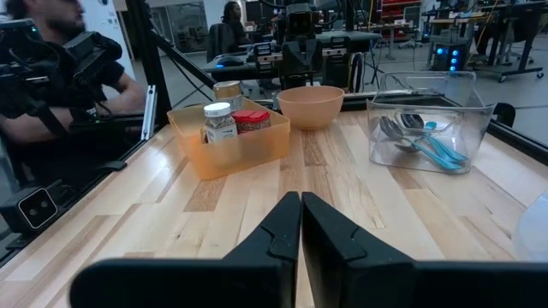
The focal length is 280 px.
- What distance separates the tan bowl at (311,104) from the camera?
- Somewhere near 56.7 centimetres.
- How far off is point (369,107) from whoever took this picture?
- Roughly 43.6 centimetres.
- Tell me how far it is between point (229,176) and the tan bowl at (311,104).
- About 22.5 centimetres, straight-line.
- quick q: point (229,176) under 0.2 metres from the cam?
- No
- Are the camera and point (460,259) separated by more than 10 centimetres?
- Yes
